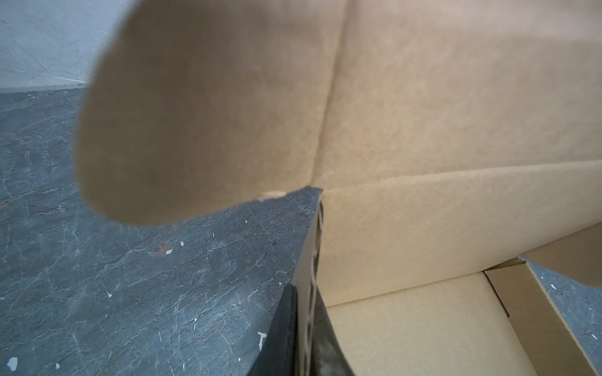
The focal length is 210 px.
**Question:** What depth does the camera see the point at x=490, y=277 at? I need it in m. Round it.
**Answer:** 0.26 meters or so.

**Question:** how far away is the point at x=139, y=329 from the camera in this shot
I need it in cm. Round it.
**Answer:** It's roughly 20 centimeters from the lens.

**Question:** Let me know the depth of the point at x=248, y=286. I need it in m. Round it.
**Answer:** The point at x=248, y=286 sits about 0.23 meters away.

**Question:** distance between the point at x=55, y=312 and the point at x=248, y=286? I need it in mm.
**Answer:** My estimate is 173 millimeters.

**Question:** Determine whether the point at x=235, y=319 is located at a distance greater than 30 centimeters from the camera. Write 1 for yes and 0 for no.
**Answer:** 0

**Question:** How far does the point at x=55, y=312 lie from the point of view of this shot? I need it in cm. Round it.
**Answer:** Estimated at 20 centimeters.

